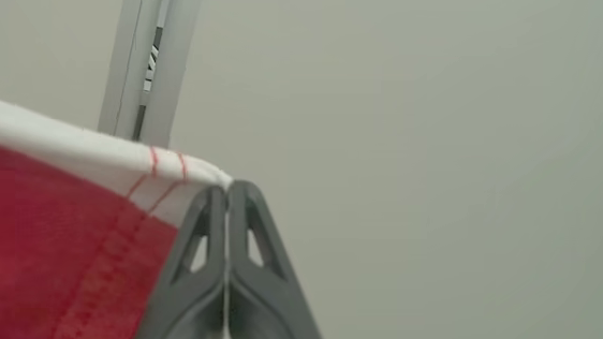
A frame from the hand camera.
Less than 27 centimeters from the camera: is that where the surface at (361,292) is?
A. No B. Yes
A. No
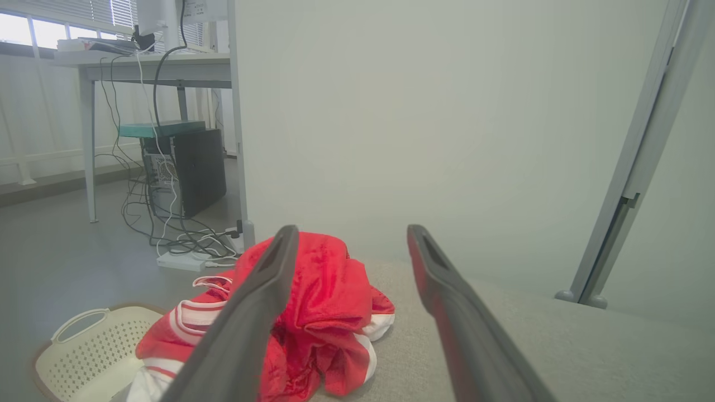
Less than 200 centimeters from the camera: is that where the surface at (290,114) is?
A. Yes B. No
A. Yes
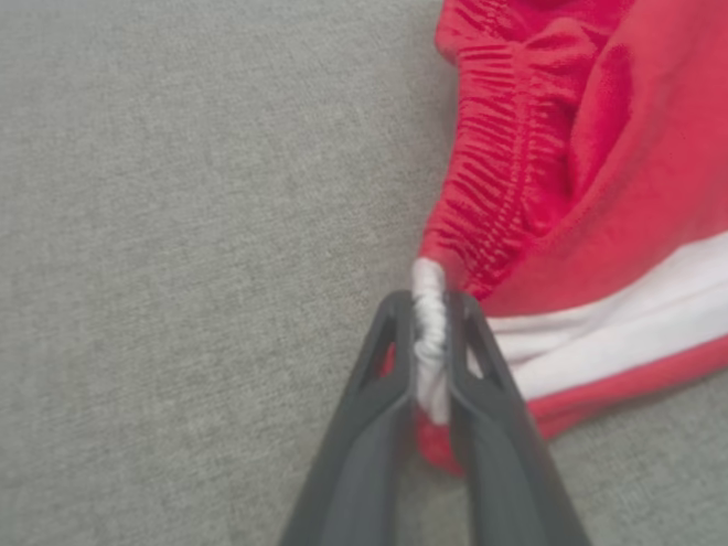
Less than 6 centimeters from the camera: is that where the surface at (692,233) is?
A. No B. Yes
A. No
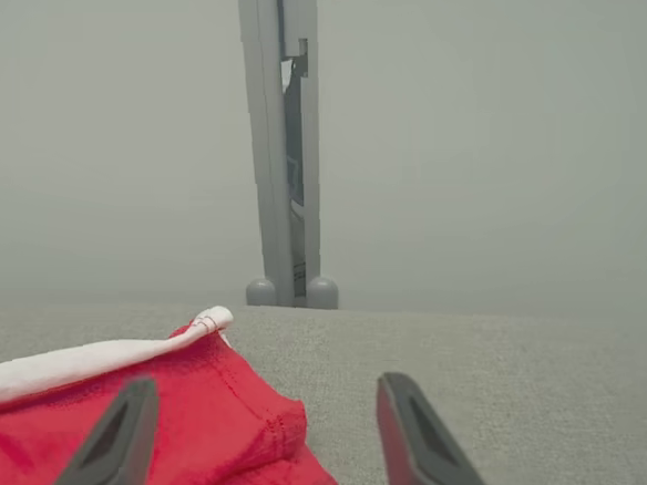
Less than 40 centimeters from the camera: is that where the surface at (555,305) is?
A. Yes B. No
B. No
